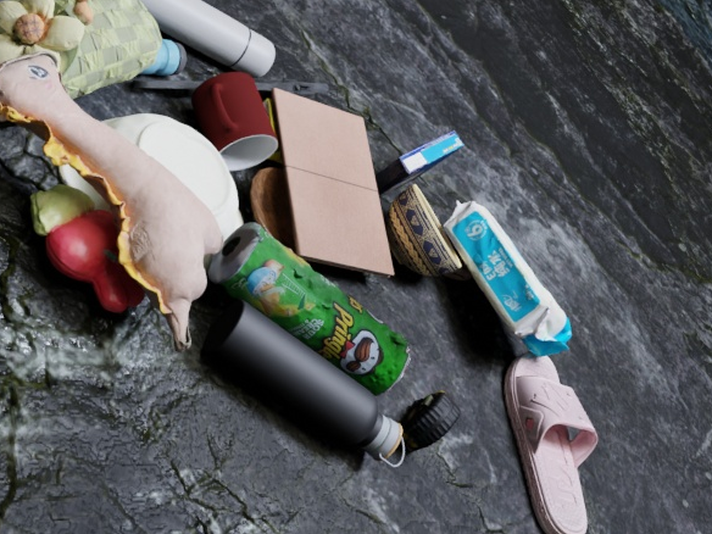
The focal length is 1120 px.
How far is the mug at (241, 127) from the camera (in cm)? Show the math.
Opposite edges: (214, 76), (252, 167)
Actual size across the view ≈ 10.6 cm
Size in the image = sqrt((252 - 214)^2 + (167 - 76)^2) = 99 px
Depth = focal length * actual size / size in the image = 1120 * 10.6 / 99 = 119.9 cm
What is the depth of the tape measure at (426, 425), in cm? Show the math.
Opposite edges: (402, 435), (459, 408)
Actual size across the view ≈ 6.5 cm
Size in the image = sqrt((459 - 402)^2 + (435 - 408)^2) = 63 px
Depth = focal length * actual size / size in the image = 1120 * 6.5 / 63 = 115.6 cm
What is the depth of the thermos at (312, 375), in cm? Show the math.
Opposite edges: (214, 323), (401, 456)
Actual size across the view ≈ 22.1 cm
Size in the image = sqrt((401 - 214)^2 + (456 - 323)^2) = 229 px
Depth = focal length * actual size / size in the image = 1120 * 22.1 / 229 = 108.1 cm
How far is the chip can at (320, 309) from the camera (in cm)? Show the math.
Opposite edges: (223, 245), (405, 369)
Actual size across the view ≈ 21.8 cm
Size in the image = sqrt((405 - 223)^2 + (369 - 245)^2) = 220 px
Depth = focal length * actual size / size in the image = 1120 * 21.8 / 220 = 111.0 cm
